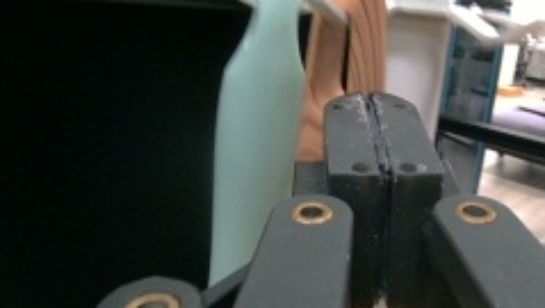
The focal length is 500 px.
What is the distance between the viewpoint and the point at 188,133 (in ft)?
4.584

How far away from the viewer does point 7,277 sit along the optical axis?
3.962 feet

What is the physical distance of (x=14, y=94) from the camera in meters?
1.083

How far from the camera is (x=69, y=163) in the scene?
1206 millimetres

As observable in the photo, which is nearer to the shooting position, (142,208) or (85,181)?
(85,181)

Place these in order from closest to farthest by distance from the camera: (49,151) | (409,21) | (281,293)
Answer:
1. (281,293)
2. (409,21)
3. (49,151)

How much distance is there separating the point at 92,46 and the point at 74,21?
0.066 m

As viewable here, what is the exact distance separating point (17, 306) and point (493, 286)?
1373mm

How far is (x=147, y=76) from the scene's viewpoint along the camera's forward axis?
1.257 m

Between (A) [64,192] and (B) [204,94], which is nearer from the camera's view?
(A) [64,192]

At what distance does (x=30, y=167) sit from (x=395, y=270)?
1.198 m

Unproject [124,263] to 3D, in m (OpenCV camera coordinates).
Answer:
(-0.387, 0.288, 1.400)

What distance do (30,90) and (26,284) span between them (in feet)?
1.503

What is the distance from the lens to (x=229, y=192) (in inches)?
5.70

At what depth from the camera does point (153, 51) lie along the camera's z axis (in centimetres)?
124.7

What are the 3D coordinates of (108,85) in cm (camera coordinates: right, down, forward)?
(-37.7, -16.2, 120.3)

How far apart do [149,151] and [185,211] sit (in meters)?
0.234

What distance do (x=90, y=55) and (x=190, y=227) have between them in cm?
58.7

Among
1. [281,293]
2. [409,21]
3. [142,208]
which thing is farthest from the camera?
[142,208]

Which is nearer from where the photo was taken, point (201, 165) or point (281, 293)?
point (281, 293)

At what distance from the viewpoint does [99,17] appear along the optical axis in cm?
113.4

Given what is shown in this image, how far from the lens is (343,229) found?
7.0 centimetres

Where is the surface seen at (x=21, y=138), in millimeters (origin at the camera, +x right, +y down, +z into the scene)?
(-524, -37, 1121)
